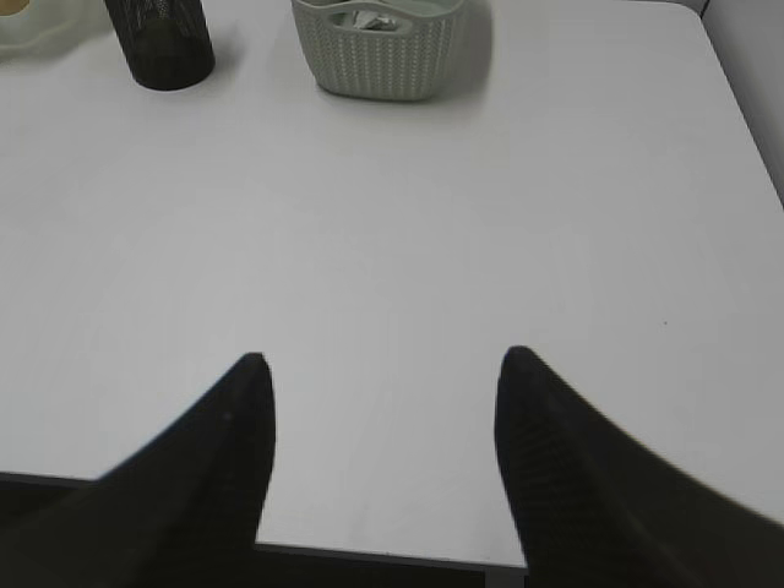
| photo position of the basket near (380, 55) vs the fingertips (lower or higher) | higher |
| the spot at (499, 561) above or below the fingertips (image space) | below |
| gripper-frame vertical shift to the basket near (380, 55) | up 1.2 inches |
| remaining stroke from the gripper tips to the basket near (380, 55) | 16.5 inches |
